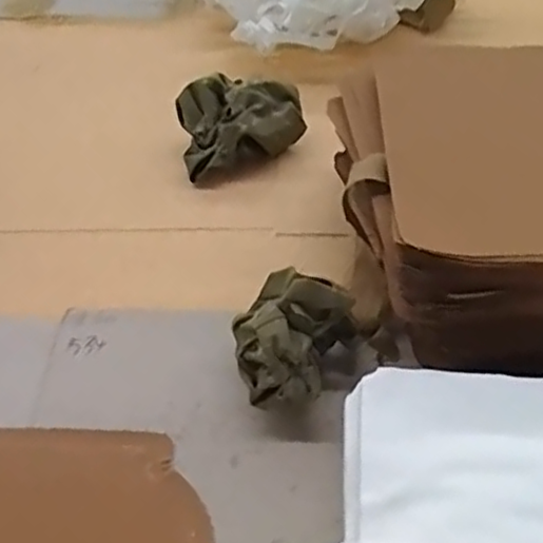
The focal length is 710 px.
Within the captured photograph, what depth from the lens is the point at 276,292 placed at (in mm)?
476

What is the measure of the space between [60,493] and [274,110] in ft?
1.193

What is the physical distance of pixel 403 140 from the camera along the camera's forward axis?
492mm

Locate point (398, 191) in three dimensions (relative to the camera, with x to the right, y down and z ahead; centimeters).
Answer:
(8.1, -5.1, 45.1)

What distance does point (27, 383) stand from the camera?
0.488m

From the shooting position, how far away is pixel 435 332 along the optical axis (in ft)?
1.442

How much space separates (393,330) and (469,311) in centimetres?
8.6

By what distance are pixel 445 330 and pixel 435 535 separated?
133 mm

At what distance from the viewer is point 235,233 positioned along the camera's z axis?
0.581m

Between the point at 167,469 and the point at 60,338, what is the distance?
13.5cm

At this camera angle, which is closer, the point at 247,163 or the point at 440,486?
the point at 440,486

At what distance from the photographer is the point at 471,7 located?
0.848 metres

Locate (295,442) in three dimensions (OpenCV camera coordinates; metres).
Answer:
(0.015, 0.108, 0.445)

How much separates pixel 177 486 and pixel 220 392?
0.068 metres

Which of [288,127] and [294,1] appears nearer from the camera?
[288,127]

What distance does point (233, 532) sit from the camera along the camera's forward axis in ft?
1.337

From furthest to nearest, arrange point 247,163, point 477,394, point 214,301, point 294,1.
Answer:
point 294,1, point 247,163, point 214,301, point 477,394

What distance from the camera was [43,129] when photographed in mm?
737

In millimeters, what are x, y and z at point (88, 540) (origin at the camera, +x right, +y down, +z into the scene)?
(-108, 159, 418)

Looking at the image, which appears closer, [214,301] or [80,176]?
[214,301]

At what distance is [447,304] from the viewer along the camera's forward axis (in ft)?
1.339

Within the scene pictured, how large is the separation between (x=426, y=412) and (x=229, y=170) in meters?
0.302

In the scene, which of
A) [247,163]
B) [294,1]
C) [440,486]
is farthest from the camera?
[294,1]
